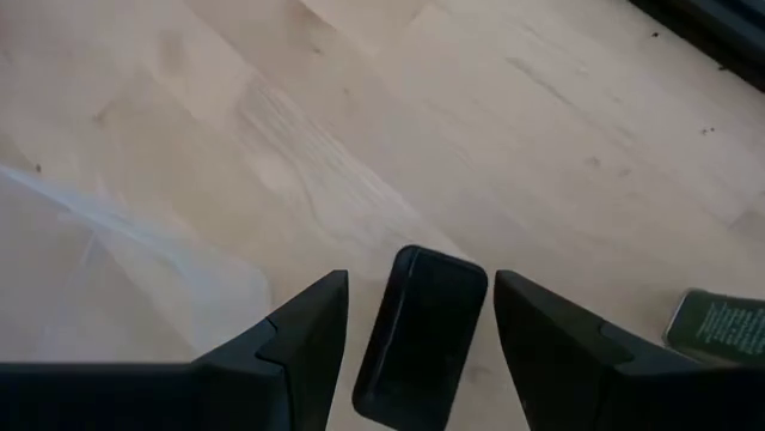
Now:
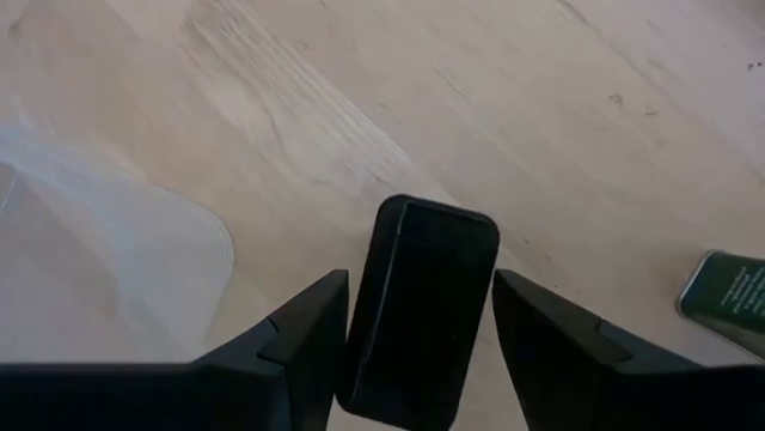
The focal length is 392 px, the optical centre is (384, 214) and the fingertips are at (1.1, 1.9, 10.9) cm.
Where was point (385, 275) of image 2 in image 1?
[397, 310]
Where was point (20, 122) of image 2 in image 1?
[99, 192]
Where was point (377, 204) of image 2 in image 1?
[393, 253]
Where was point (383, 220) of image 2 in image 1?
[397, 267]
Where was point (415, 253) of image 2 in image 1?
[422, 292]
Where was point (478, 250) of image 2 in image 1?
[471, 293]
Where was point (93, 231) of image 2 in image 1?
[154, 282]
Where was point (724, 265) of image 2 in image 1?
[700, 301]
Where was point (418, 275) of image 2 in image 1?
[428, 312]
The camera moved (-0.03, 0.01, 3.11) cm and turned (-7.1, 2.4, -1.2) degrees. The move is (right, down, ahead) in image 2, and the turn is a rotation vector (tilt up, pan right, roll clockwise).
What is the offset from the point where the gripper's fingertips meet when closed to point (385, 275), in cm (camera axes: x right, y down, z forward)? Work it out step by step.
Same point in image 1: (397, 310)
Lens distortion: small, but the shift is too small to rely on once the turn is undone
Estimated depth ≈ 10.1 cm
Right of the camera = (x − centre x) × depth / focal length = (385 − 384) × 10.1 / 392 = 0.0 cm
Down from the camera = (y − centre y) × depth / focal length = (275 − 214) × 10.1 / 392 = 1.6 cm
Offset = (right, down, depth) − fingertips = (0.0, 1.6, 10.1) − (1.1, 1.9, 10.9) = (-1.1, -0.3, -0.8) cm
Would closing now pinch that exact spot? yes
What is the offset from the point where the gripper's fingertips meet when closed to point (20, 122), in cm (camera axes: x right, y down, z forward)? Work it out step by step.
Same point in image 1: (99, 192)
Lens distortion: small
With the camera's turn undone = (99, 192) rotated by (7.1, -2.4, 1.2) degrees = (69, 135)
Parallax in x = 69 − 20 = 49 px
Pixels from centre = 69 − 384 = -315 px
Depth = (focal length × move right − pixels from centre × move ahead) / parallax = (392 × (-0.03) − (-315) × 3.11) / 49 = (-11.76 − (-979.65)) / 49 = 967.89 / 49 = 19.8 cm
Right of the camera ≈ -18.6 cm
Down from the camera ≈ -4.7 cm
Offset = (right, down, depth) − fingertips = (-18.6, -4.7, 19.8) − (1.1, 1.9, 10.9) = (-19.7, -6.6, 8.9) cm
Would closing now pinch that exact spot? no
